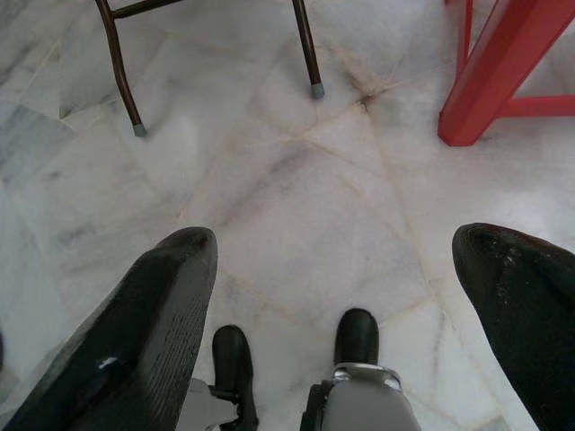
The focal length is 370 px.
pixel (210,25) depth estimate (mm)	832
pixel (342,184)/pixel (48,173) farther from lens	pixel (48,173)
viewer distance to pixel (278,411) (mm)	636
